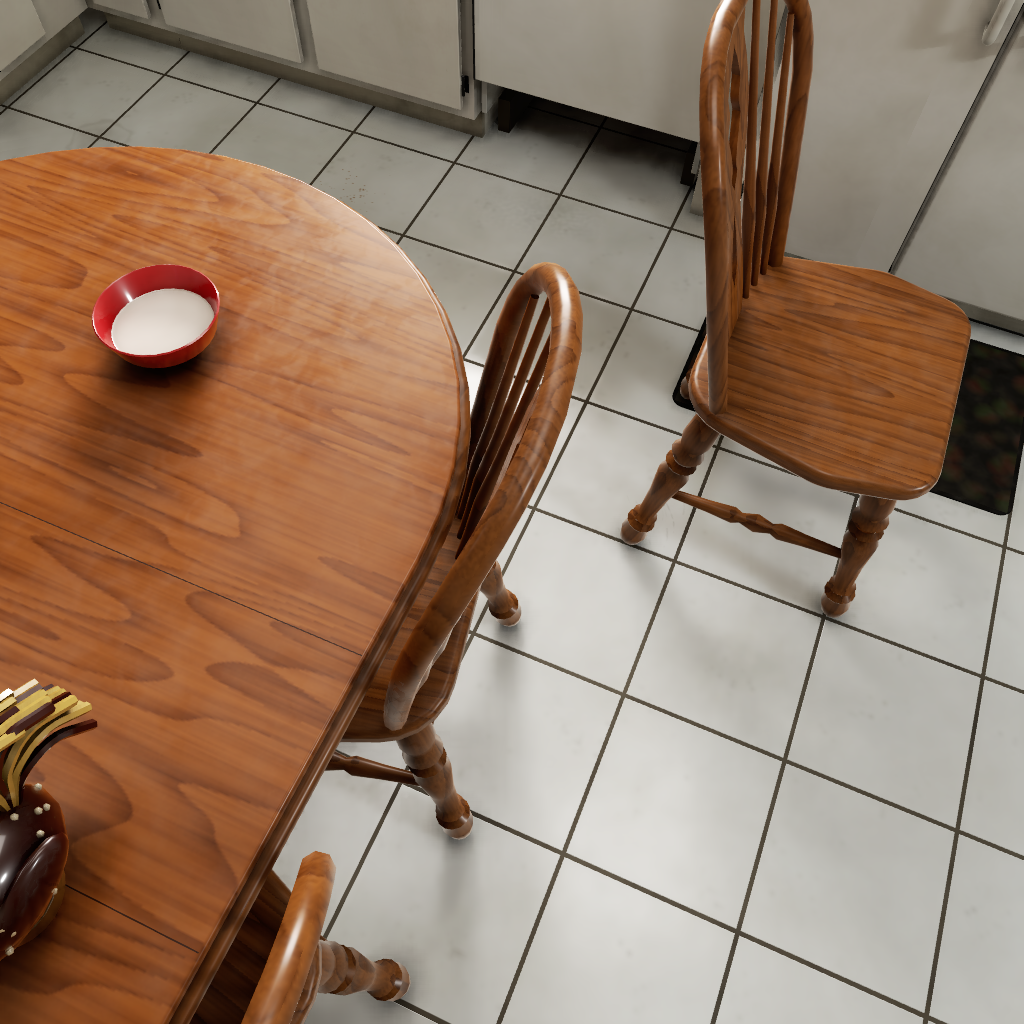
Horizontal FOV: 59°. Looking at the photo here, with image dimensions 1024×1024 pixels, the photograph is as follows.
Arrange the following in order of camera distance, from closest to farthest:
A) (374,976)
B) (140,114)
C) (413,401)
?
1. (413,401)
2. (374,976)
3. (140,114)

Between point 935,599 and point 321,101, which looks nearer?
point 935,599

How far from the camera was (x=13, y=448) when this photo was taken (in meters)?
1.059

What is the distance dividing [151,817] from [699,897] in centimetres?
101.1

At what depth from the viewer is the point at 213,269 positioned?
1.213 meters

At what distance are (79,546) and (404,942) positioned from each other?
2.884ft

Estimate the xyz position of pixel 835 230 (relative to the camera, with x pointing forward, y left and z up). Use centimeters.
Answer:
(211.0, -74.8, 65.1)

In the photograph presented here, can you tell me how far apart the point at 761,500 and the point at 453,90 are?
4.387ft

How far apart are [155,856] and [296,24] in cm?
226.4

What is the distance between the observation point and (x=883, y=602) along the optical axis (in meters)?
1.824

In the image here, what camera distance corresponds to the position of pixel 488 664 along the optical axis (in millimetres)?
1739

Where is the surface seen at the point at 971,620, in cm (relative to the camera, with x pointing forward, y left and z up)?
(180.8, -91.0, -21.5)

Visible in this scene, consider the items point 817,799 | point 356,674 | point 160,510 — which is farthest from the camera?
point 817,799

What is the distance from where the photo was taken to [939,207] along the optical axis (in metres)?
1.963

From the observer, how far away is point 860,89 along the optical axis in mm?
1830

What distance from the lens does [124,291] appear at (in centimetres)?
112.7

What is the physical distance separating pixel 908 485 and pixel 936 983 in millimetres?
807

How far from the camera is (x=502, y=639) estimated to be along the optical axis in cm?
176.6

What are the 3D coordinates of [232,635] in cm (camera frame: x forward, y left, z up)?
(94.4, 28.9, -12.8)

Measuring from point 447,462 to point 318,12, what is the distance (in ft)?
5.974

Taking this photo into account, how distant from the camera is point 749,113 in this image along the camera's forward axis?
1.342 metres

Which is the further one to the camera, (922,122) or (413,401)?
(922,122)
